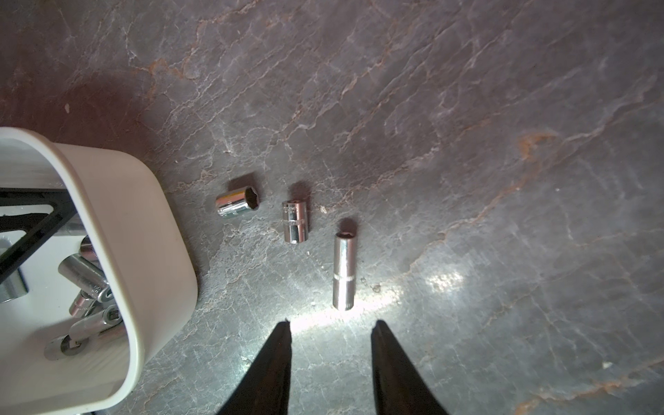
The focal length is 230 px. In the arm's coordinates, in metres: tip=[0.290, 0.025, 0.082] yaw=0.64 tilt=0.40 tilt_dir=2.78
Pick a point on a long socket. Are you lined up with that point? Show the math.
Long socket: pixel (343, 271)
Spot straight below the gripper: (349, 273)
Gap right in the picture ≈ -0.004 m
Gap up in the picture ≈ 0.000 m
Picture right, in the arm's axes = (cos(yaw), sin(yaw)) = (cos(0.64), sin(0.64)) = (0.802, 0.597)
Picture up, in the arm's axes = (-sin(yaw), cos(yaw)) = (-0.597, 0.802)
Move = gap right * picture right + gap up * picture up = -0.004 * (0.802, 0.597) + 0.000 * (-0.597, 0.802) = (-0.003, -0.002) m
Target = tip + move = (0.290, 0.025) + (-0.003, -0.002) = (0.287, 0.023) m
Distance to move = sqrt((-0.003)^2 + (-0.002)^2) = 0.004 m
Lined up (within 0.02 m)? 0.004 < 0.02, so yes
